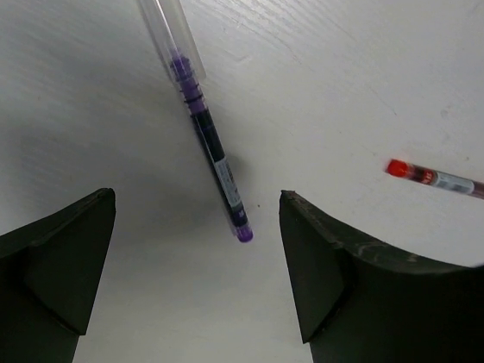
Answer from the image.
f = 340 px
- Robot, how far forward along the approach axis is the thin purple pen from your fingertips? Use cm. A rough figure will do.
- 3 cm
